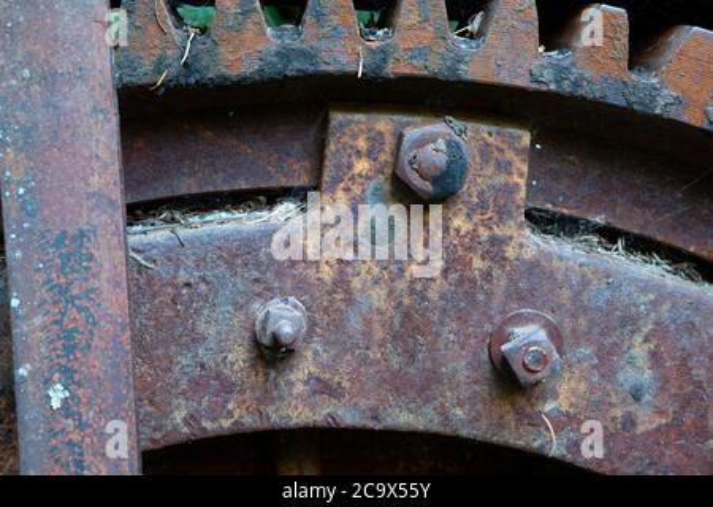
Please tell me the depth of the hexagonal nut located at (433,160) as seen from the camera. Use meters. 0.843 meters
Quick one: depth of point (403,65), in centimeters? 83.6 centimeters
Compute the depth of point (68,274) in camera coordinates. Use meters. 0.699 meters
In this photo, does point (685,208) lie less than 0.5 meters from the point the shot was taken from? no
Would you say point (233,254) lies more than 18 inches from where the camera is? yes
